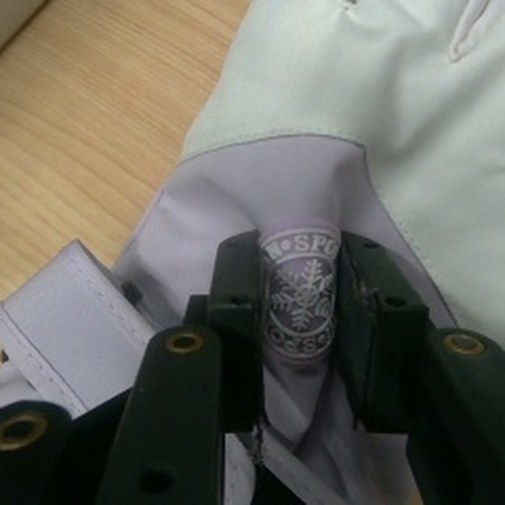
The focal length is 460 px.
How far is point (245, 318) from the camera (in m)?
0.076
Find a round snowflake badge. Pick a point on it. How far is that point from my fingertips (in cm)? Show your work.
Where the fingertips would meet: pixel (287, 287), depth ≈ 11.2 cm
Round snowflake badge: pixel (299, 251), depth ≈ 9.7 cm
Ahead = object depth - fingertip depth = 9.7 - 11.2 = -1.5 cm
Right of the fingertips ≈ 0.1 cm
Down from the fingertips ≈ -0.9 cm
Straight-line distance = √(ahead² + right² + down²) = √((-1.5)² + 0.1² + (-0.9)²) = 1.8 cm
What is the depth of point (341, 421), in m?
0.096
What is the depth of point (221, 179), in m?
0.105
